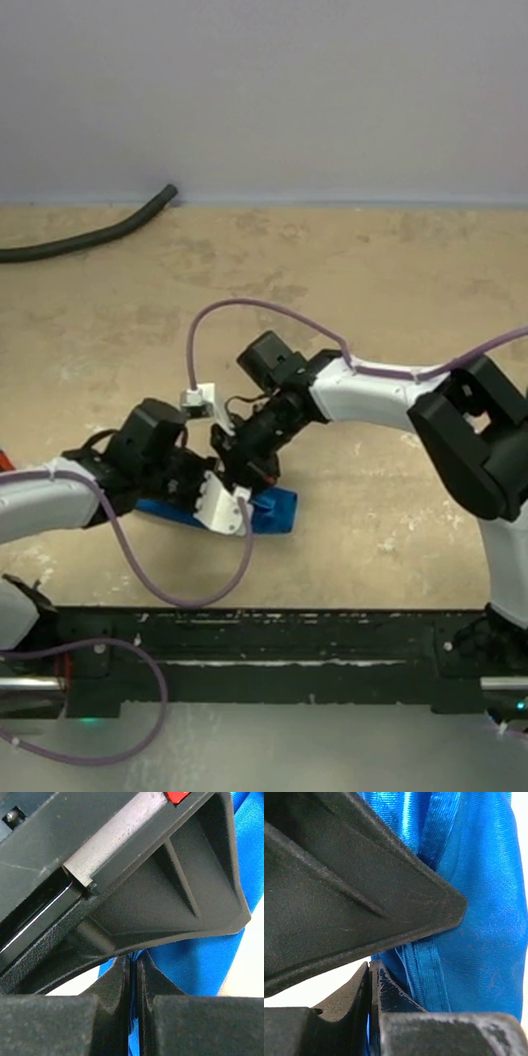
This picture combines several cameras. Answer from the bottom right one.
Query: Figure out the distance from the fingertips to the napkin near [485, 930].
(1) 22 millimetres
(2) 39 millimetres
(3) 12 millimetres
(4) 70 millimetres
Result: 4
